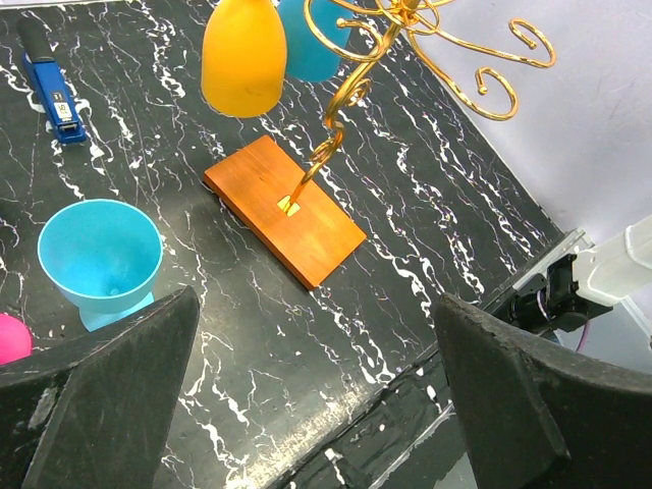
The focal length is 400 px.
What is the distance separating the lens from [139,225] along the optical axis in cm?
32.9

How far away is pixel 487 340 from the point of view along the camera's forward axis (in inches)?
4.00

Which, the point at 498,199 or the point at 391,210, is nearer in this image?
the point at 391,210

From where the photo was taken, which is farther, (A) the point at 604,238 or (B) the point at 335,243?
(A) the point at 604,238

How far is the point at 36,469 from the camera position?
0.068 meters

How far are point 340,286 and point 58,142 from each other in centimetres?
40.2

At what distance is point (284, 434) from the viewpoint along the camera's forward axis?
1.461 ft

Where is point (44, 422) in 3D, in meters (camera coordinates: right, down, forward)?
(-0.047, 0.030, 0.068)

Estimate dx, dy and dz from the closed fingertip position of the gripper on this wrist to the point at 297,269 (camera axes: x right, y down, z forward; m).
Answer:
(-0.025, 0.010, 0.365)

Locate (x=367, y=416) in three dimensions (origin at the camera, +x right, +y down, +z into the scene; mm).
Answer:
(60, 208, 491)

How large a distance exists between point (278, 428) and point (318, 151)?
312mm

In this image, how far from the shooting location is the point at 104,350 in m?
0.088

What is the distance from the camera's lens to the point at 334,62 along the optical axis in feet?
1.443

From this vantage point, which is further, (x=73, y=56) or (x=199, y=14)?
(x=199, y=14)

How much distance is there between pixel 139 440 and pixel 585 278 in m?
0.554

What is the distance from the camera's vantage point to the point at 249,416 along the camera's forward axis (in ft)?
1.444

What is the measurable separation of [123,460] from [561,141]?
2.852 feet

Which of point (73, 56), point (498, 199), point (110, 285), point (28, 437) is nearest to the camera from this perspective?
point (28, 437)

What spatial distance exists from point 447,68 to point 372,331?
2.113 ft

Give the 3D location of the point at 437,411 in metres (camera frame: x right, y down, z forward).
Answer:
(0.158, 0.218, 0.527)

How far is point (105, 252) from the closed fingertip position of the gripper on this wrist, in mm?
284

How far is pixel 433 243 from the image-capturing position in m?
0.645

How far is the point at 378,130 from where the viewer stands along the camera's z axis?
70.7 centimetres

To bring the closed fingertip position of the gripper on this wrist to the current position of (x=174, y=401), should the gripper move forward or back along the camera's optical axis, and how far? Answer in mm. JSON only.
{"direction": "back", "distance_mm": 21}

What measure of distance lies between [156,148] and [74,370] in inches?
20.16

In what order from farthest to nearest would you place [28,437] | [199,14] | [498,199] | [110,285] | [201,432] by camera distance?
[498,199] → [199,14] → [201,432] → [110,285] → [28,437]

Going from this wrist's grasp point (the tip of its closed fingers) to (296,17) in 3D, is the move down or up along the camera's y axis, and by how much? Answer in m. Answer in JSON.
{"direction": "up", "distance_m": 0.250}
